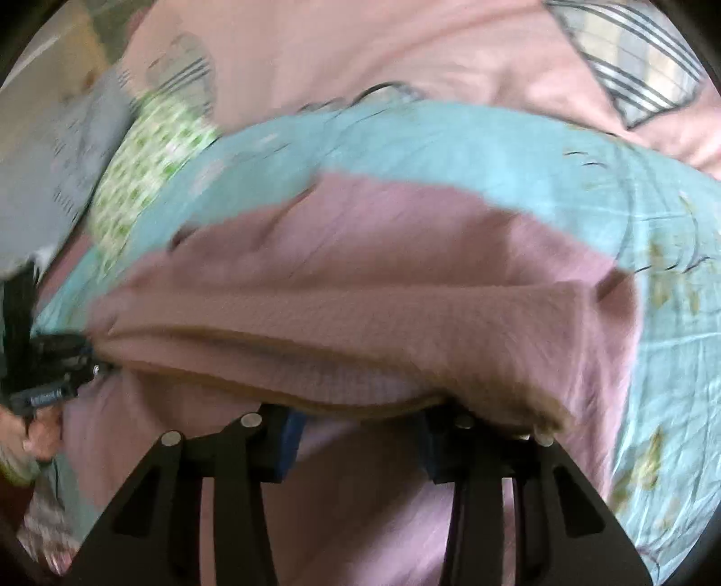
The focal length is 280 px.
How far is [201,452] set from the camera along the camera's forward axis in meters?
0.062

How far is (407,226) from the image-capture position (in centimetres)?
14.9

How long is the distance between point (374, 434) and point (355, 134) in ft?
0.790

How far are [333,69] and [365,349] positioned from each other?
0.296m

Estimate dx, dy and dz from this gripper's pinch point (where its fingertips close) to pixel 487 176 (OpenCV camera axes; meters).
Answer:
(0.085, -0.118, 0.030)

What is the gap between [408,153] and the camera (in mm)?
190

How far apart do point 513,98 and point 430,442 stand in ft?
0.910

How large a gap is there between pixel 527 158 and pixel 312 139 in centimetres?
20.9

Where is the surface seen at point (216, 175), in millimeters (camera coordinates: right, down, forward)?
(-193, -166, 314)

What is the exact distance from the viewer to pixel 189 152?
0.362m

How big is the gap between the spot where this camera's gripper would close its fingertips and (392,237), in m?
0.074

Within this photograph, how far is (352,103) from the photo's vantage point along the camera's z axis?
0.258m

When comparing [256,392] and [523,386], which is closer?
[523,386]

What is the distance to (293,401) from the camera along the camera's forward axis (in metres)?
0.088

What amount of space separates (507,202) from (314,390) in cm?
15.4

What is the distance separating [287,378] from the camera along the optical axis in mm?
93

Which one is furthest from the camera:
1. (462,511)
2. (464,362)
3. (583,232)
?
(583,232)

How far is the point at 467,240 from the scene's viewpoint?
5.29 inches

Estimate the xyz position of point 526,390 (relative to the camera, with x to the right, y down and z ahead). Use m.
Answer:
(0.046, 0.025, 0.063)

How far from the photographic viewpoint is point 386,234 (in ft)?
0.494

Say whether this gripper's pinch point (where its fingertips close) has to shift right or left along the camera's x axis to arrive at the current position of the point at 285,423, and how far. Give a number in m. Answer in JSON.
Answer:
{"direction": "left", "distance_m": 0.024}

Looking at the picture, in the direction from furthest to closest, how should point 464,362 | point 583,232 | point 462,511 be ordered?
point 583,232 → point 464,362 → point 462,511

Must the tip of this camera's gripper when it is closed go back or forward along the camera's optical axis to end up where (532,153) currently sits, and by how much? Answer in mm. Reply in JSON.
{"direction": "forward", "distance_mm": 26}

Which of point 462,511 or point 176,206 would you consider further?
point 176,206

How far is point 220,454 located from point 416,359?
6.2 cm

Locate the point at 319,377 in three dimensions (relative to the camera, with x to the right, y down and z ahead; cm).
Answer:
(-1.3, 2.7, 9.0)

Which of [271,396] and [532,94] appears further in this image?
[532,94]
